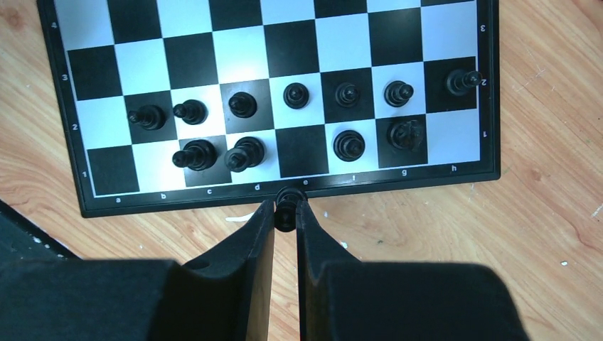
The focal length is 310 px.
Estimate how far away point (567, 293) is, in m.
0.22
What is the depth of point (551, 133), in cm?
20.3
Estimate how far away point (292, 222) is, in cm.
14.3
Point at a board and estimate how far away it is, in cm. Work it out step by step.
Pixel: (160, 53)
Edges: (60, 108), (498, 101)
Size in pixels = sqrt((498 - 60)^2 + (108 - 101)^2) = 438 px
Physical size: about 27.6 cm
Distance from the camera = focal length * physical size / size in pixels = 310 * 27.6 / 438 = 19.5 cm
